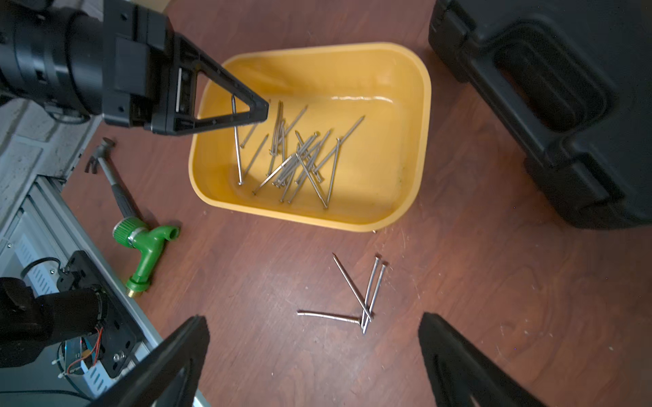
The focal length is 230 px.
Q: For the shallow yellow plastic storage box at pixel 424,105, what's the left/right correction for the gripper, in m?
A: Close to 0.093 m right.
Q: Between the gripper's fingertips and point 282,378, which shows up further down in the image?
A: Point 282,378 is further down in the image.
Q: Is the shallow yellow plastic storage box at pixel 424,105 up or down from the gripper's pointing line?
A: It's up.
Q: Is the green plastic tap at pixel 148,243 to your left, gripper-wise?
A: Yep
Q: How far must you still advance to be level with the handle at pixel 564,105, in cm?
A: Looks like 13.6 cm.
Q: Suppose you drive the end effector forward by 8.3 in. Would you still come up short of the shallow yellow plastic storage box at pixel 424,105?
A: Nope
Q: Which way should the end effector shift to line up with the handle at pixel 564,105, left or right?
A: right
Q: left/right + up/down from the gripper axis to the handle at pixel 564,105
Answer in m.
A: The sideways and vertical offset from the gripper's axis to the handle at pixel 564,105 is 0.201 m right and 0.069 m up.
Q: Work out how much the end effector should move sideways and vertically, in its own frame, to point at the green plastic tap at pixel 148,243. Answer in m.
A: It's 0.237 m left and 0.108 m down in the gripper's frame.
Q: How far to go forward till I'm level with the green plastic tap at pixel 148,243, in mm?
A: Close to 199 mm.
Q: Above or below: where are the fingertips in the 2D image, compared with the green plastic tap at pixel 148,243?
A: In the 2D image, the fingertips are below the green plastic tap at pixel 148,243.
